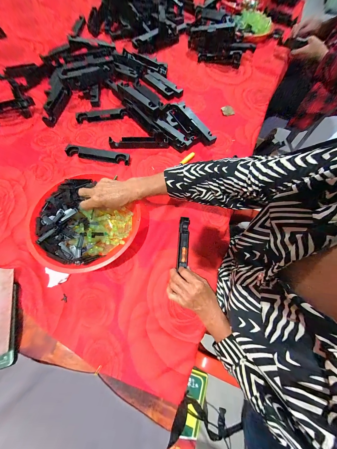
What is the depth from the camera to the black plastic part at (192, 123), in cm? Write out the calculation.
Edges: (173, 103), (211, 144)
Real span across the line of sight ≈ 20.0 cm
Apparent span = √((211 - 173)² + (144 - 103)²) = 56 px
Focal length ≈ 160 px
Depth = focal length · real span / apparent span = 160 · 20.0 / 56 = 57.1 cm
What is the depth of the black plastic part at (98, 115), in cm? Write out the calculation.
Edges: (75, 118), (127, 112)
Real span across the line of sight ≈ 19.1 cm
Apparent span = √((127 - 75)² + (118 - 112)²) = 52 px
Depth = focal length · real span / apparent span = 160 · 19.1 / 52 = 58.8 cm
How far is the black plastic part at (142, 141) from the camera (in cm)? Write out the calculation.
Edges: (108, 142), (168, 141)
Real span across the line of sight ≈ 20.2 cm
Apparent span = √((168 - 108)² + (142 - 141)²) = 60 px
Depth = focal length · real span / apparent span = 160 · 20.2 / 60 = 53.9 cm
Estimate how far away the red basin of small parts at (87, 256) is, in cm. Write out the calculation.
Edges: (28, 225), (139, 225)
Real span across the line of sight ≈ 27.0 cm
Apparent span = 139 - 28 = 111 px
Depth = focal length · real span / apparent span = 160 · 27.0 / 111 = 38.9 cm
